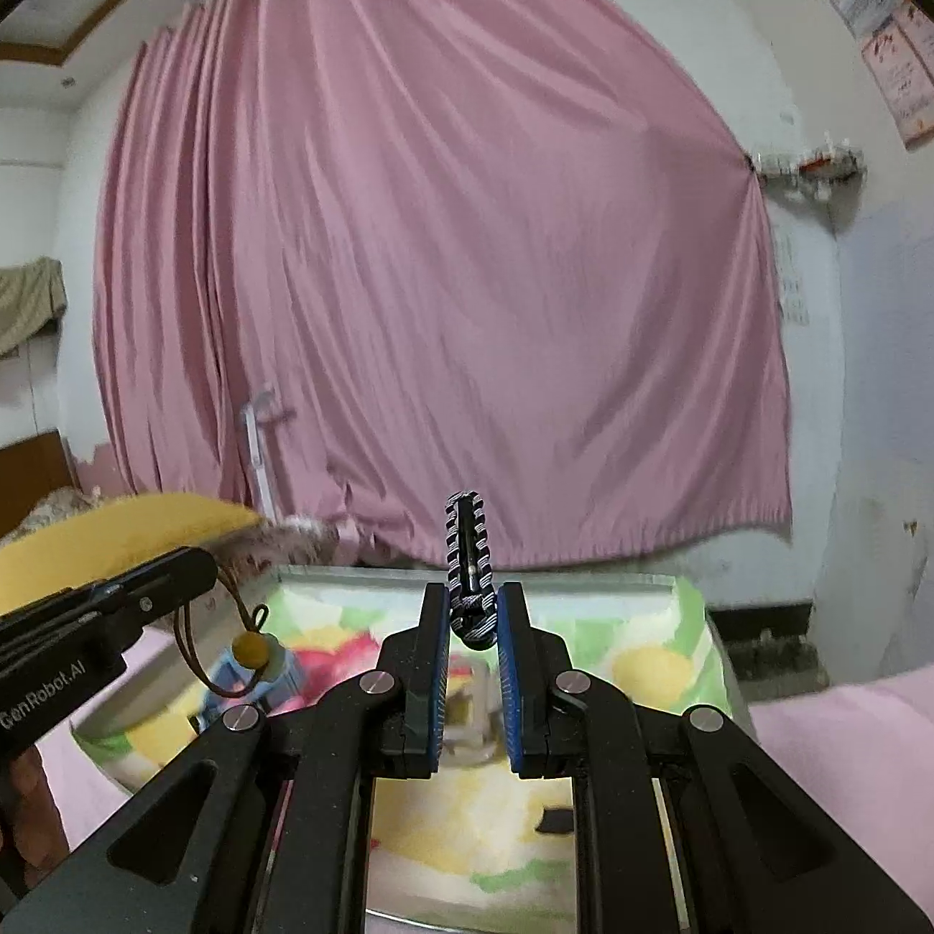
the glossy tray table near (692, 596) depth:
264 mm
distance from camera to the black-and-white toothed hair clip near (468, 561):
129 mm
